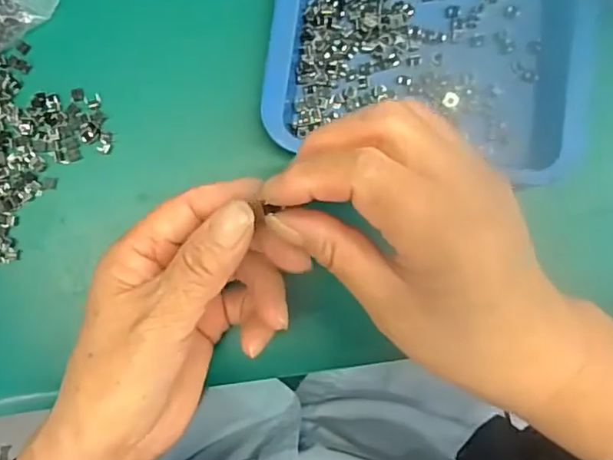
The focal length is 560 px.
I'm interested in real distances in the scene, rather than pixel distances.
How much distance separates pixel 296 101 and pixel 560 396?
0.181 meters

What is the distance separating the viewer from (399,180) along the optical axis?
0.191 meters

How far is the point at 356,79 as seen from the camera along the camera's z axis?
1.012ft

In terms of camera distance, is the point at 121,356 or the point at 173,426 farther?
the point at 173,426

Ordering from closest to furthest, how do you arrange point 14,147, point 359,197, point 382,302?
point 359,197, point 382,302, point 14,147

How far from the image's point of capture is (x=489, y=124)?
314 mm

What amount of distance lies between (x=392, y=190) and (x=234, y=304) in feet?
0.367

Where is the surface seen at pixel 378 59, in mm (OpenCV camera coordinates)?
(35, -92, 309)

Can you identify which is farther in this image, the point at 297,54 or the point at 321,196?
the point at 297,54

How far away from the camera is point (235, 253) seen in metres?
0.215

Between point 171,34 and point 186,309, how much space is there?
26.3 centimetres

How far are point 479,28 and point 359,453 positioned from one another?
0.882 feet

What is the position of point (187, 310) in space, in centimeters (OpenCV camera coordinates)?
(-4.7, 3.0, 21.1)

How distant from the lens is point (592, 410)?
0.230 m

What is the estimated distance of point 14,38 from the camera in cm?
29.1

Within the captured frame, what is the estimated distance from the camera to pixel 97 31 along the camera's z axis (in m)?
0.362

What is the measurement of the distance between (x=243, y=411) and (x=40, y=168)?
9.42 inches

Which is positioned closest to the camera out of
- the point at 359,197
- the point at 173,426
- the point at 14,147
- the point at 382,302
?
the point at 359,197

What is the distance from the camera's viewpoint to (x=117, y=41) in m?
0.375

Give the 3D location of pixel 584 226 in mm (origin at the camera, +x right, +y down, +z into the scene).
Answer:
(140, -4, 325)

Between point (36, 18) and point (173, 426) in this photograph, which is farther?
point (36, 18)

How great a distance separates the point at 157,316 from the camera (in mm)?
208

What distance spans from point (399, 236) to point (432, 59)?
0.510 feet
